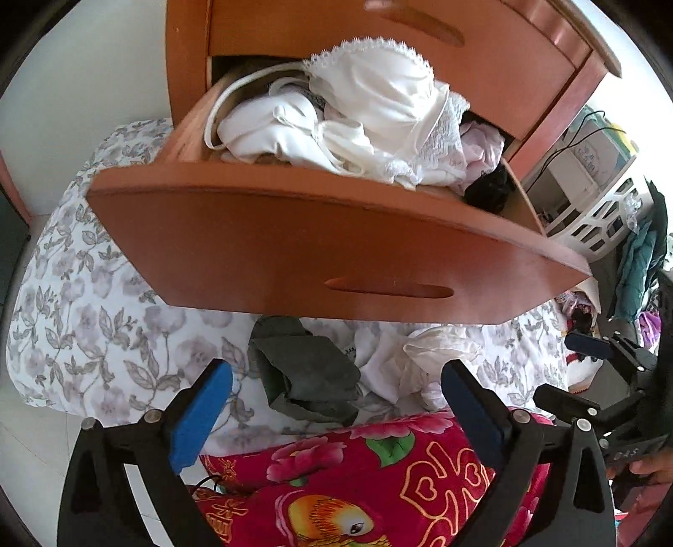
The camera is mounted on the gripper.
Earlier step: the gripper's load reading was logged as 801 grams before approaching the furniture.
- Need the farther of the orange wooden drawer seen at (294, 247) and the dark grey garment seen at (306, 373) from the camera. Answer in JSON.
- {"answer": "dark grey garment"}
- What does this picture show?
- A gripper faces an open wooden drawer stuffed with white lacy clothing, with more fabric lying on a floral sheet and a red patterned cloth below.
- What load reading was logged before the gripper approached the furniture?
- 801 grams
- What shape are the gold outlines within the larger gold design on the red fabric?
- Heart
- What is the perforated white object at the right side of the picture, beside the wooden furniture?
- A white plastic basket
